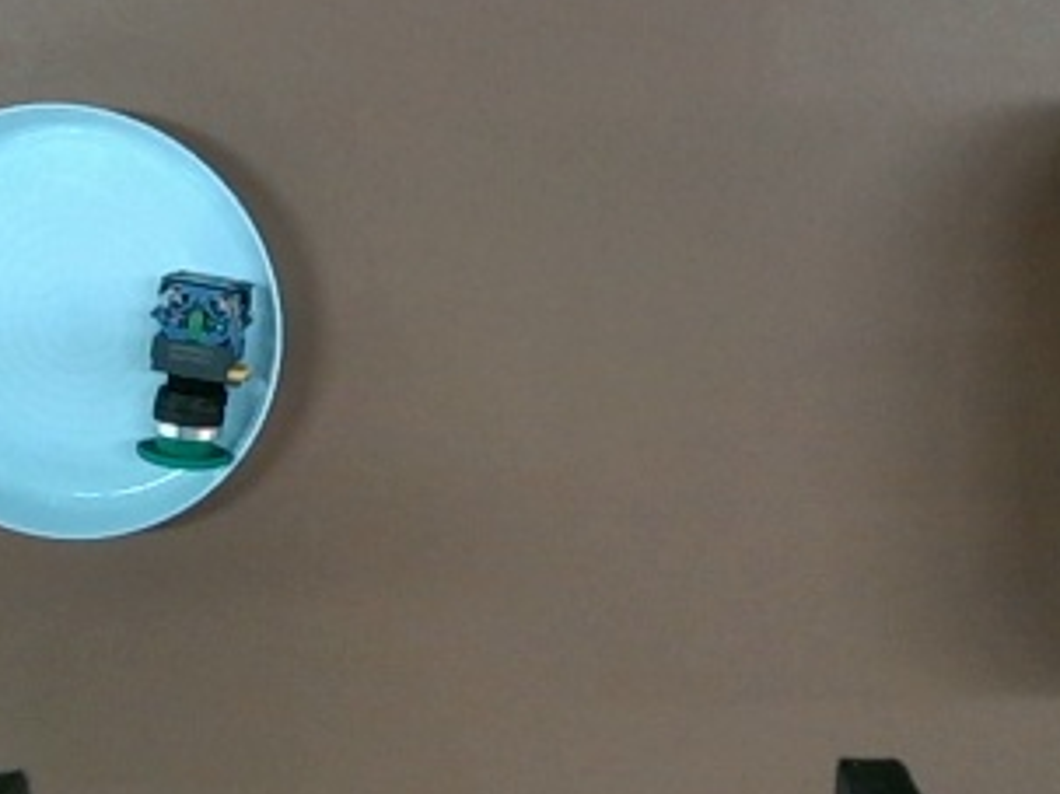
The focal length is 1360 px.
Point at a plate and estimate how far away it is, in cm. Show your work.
Location: (15, 246)
Edges: (62, 106), (62, 536)
Size in the image = 536 - 106 = 430 px
Physical size ≈ 18.2 cm
Depth = focal length * physical size / size in the image = 1360 * 18.2 / 430 = 57.6 cm
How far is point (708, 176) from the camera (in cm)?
55.9
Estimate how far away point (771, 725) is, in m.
0.592
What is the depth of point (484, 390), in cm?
57.7
